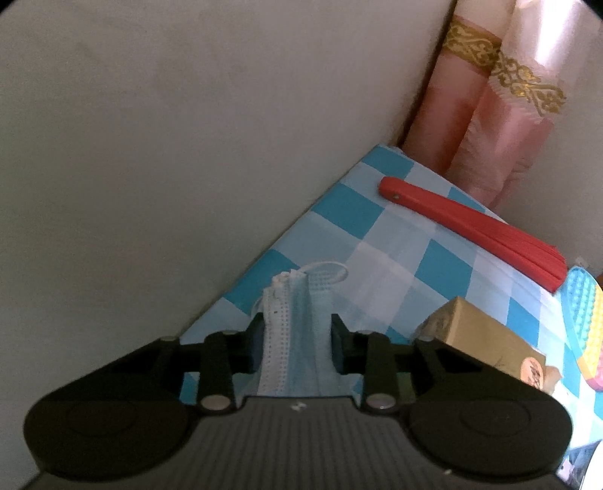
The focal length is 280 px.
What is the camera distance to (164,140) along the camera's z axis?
0.082 m

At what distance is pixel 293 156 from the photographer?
171 mm

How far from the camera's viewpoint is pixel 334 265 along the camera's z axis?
0.222 meters

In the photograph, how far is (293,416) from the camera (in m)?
0.056

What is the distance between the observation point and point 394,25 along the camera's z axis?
0.166 metres

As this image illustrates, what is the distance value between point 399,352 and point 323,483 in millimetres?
63

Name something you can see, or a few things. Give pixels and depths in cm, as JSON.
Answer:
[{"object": "light blue face mask", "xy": [298, 320], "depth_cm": 14.2}, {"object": "red folded fan", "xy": [475, 230], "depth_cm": 26.2}]

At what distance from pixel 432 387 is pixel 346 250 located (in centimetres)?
17.2

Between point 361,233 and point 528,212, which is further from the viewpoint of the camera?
point 528,212

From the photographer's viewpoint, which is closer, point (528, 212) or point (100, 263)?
point (100, 263)

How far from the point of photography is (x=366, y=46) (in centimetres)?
15.6

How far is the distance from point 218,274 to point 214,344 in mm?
90

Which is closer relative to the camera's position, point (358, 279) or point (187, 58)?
point (187, 58)

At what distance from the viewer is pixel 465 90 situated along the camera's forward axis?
33.1cm

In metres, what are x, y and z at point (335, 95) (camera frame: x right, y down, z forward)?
(0.025, -0.107, 0.168)

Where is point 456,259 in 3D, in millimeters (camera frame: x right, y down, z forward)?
(157, 6, 248)

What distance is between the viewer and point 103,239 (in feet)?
0.263

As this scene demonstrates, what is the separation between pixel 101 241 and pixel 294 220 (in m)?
0.178
